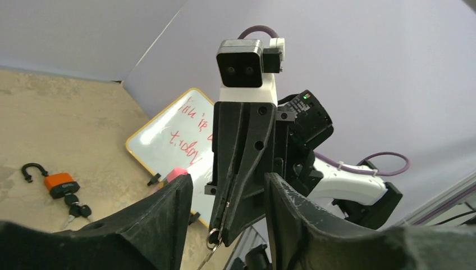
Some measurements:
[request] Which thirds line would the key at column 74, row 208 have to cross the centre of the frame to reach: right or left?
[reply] right
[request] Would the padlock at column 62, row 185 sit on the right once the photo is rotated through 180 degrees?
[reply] yes
